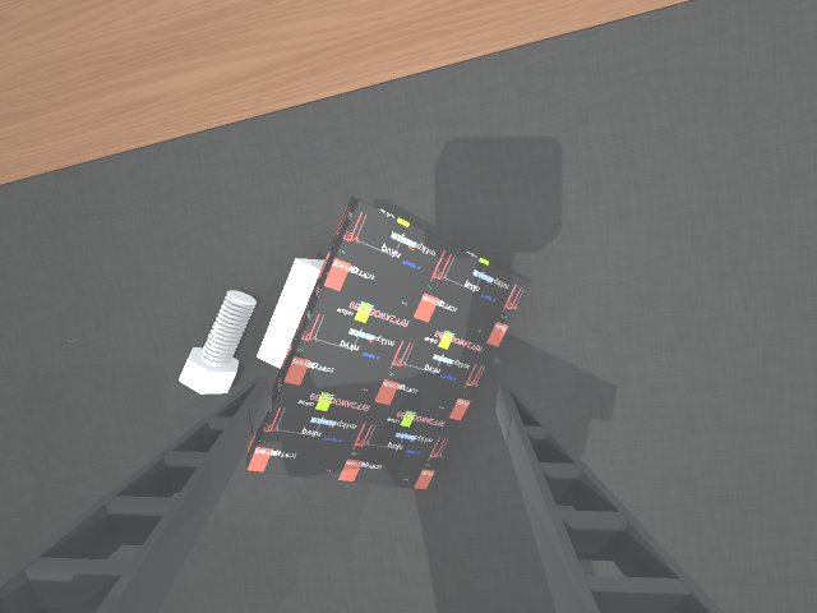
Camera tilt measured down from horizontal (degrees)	80
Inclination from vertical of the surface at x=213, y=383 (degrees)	31
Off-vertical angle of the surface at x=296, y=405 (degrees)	57
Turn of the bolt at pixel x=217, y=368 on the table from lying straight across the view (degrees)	62
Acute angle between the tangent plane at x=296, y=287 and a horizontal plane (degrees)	0
